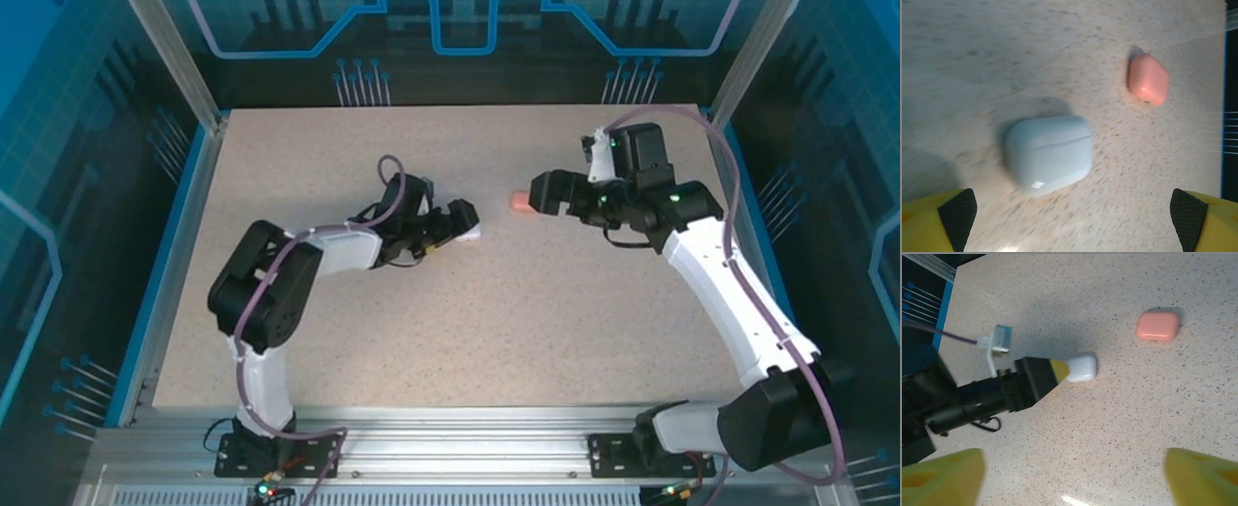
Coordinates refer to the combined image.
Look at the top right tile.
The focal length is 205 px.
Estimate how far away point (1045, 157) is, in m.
0.11
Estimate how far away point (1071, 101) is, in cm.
15.2
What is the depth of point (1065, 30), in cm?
14.7
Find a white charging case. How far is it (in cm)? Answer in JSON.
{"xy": [1049, 153], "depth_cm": 11.3}
